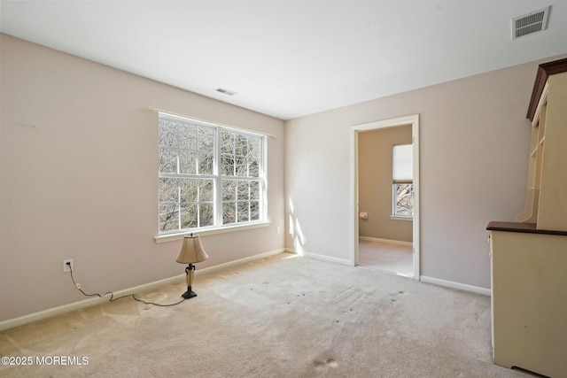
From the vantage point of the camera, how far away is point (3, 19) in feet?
6.70

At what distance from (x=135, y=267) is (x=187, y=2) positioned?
2737 mm

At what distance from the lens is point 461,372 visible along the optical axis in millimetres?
1709

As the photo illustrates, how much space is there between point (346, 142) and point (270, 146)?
137 centimetres

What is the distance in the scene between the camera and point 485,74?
2965 mm

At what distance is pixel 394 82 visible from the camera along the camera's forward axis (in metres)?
3.26

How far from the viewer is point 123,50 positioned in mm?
2508

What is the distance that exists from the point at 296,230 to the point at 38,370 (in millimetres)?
3648

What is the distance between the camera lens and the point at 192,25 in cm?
213

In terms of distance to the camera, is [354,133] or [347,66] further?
[354,133]

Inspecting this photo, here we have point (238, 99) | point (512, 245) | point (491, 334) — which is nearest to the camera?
point (512, 245)

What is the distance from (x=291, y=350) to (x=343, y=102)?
3395 mm

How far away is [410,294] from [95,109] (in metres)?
4.01

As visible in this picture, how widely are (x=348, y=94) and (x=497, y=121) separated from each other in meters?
1.76

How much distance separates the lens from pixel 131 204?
3006 mm

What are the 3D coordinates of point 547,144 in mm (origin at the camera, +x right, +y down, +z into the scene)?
(1688, -284, 1664)

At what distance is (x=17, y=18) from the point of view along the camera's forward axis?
2041 mm

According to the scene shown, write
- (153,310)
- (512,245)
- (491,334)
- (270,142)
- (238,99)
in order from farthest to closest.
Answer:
1. (270,142)
2. (238,99)
3. (153,310)
4. (491,334)
5. (512,245)

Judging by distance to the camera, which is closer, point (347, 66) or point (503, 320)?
point (503, 320)

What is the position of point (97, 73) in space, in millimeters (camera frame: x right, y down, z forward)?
(-1970, -1222, 2758)

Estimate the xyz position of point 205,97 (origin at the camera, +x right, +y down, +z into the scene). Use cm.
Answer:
(-112, -131, 374)

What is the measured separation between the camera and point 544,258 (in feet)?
5.49

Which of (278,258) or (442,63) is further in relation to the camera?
(278,258)
